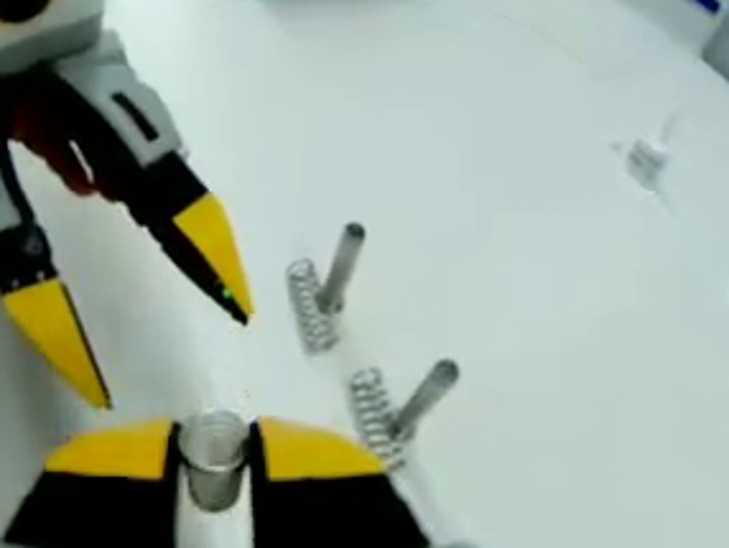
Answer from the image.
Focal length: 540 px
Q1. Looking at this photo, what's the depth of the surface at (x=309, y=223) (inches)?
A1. The estimated depth of the surface at (x=309, y=223) from the camera is 13.2 in.

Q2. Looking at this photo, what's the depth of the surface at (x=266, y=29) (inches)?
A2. The estimated depth of the surface at (x=266, y=29) from the camera is 19.7 in.

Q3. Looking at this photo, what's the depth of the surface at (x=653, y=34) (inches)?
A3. The estimated depth of the surface at (x=653, y=34) from the camera is 34.5 in.

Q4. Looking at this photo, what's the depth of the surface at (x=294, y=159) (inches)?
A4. The estimated depth of the surface at (x=294, y=159) from the camera is 14.6 in.

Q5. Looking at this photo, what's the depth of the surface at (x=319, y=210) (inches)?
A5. The estimated depth of the surface at (x=319, y=210) from the camera is 13.6 in.

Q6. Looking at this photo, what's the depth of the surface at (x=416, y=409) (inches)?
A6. The estimated depth of the surface at (x=416, y=409) from the camera is 9.3 in.

